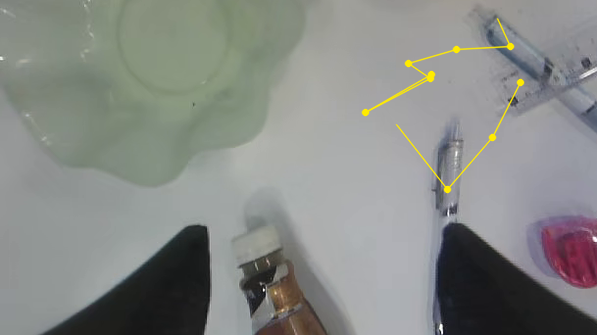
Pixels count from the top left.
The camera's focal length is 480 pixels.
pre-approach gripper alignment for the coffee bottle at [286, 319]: 21 mm to the left, 150 mm down.
